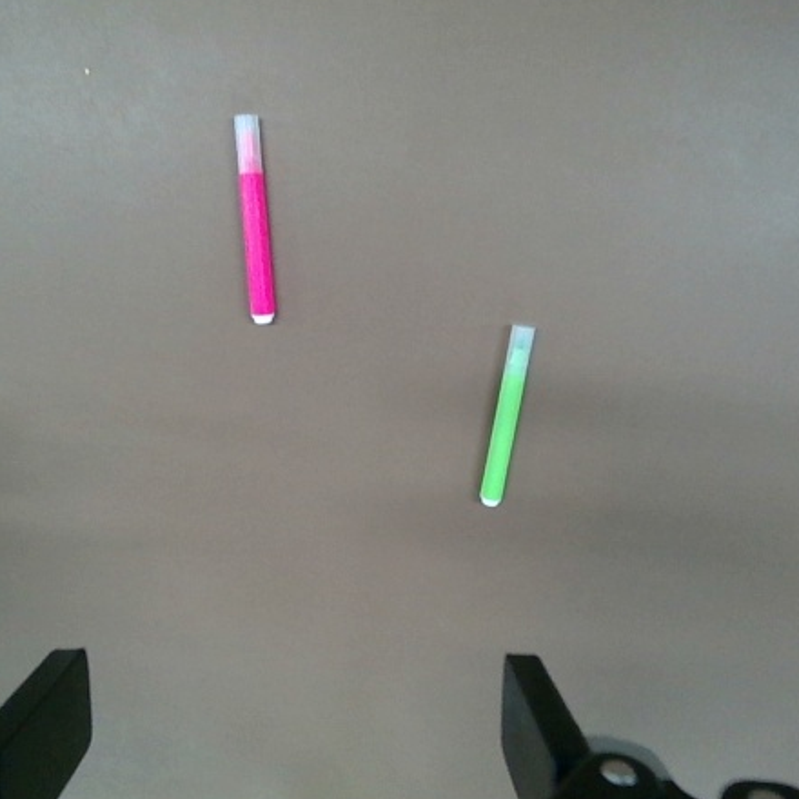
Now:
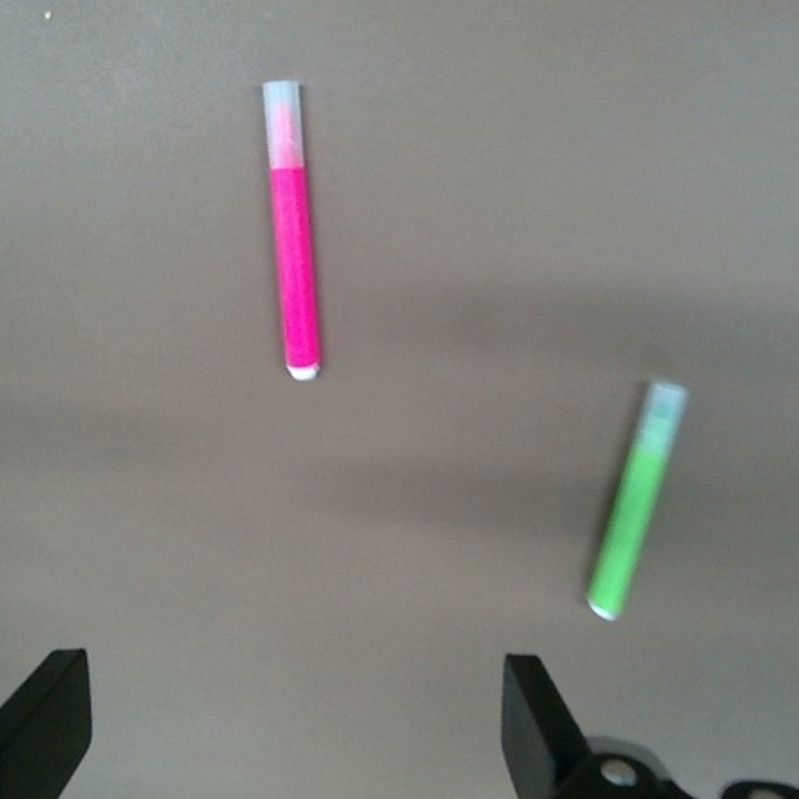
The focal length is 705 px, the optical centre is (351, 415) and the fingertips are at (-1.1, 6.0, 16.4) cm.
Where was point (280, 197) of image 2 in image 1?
[246, 195]
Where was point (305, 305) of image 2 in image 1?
[264, 270]
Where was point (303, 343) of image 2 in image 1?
[263, 297]
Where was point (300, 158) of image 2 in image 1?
[260, 168]
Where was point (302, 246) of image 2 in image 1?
[261, 228]
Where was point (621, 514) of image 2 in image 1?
[498, 426]
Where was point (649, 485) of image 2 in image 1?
[515, 399]
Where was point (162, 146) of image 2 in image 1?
[162, 159]
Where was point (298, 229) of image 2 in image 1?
[259, 217]
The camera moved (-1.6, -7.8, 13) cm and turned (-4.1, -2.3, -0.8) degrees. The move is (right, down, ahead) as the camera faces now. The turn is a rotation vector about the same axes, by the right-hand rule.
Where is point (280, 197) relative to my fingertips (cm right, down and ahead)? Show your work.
Match in image 1: (246, 195)
Lens distortion: small
Corrected for the turn = (246, 195) rotated by (4.1, 2.3, 0.8) degrees = (276, 138)
Parallax in y = 138 - 197 = -59 px
Pixels from centre = 138 - 415 = -277 px
Depth = (focal length * move down - pixels from centre * move ahead) / parallax = (705 * (-7.8) - (-277) * 13) / (-59) = (-5499 - (-3601)) / (-59) = -1898 / (-59) = 32.2 cm
Right of the camera = (x - centre x) * depth / focal length = (280 - 351) * 32.2 / 705 = -3.2 cm
Down from the camera = (y - centre y) * depth / focal length = (197 - 415) * 32.2 / 705 = -10.0 cm
From the fingertips = (right, down, depth) - fingertips = (-3.2, -10.0, 32.2) - (-1.1, 6.0, 16.4) = (-2.1, -16.0, 15.8) cm
Between the fingers? no
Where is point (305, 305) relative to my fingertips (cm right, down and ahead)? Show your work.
Match in image 1: (264, 270)
Lens distortion: small
Corrected for the turn = (264, 270) rotated by (4.1, 2.3, 0.8) degrees = (294, 216)
Parallax in y = 216 - 305 = -89 px
Pixels from centre = 216 - 415 = -199 px
Depth = (focal length * move down - pixels from centre * move ahead) / parallax = (705 * (-7.8) - (-199) * 13) / (-89) = (-5499 - (-2587)) / (-89) = -2912 / (-89) = 32.7 cm
Right of the camera = (x - centre x) * depth / focal length = (305 - 351) * 32.7 / 705 = -2.1 cm
Down from the camera = (y - centre y) * depth / focal length = (305 - 415) * 32.7 / 705 = -5.1 cm
From the fingertips = (right, down, depth) - fingertips = (-2.1, -5.1, 32.7) - (-1.1, 6.0, 16.4) = (-1.0, -11.1, 16.3) cm
Between the fingers? no
